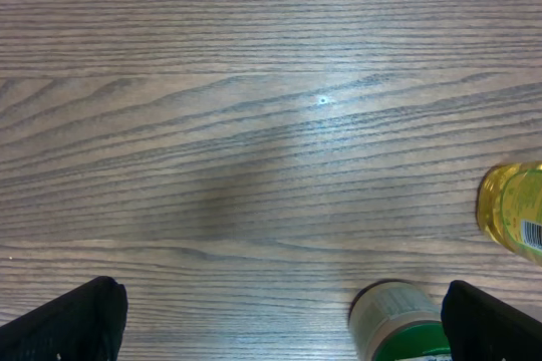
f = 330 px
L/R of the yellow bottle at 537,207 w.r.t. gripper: right
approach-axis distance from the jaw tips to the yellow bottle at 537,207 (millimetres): 89
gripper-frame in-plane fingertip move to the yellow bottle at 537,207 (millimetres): 148 to the right and 22 down
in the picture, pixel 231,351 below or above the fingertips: below
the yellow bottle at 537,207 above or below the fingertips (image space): above
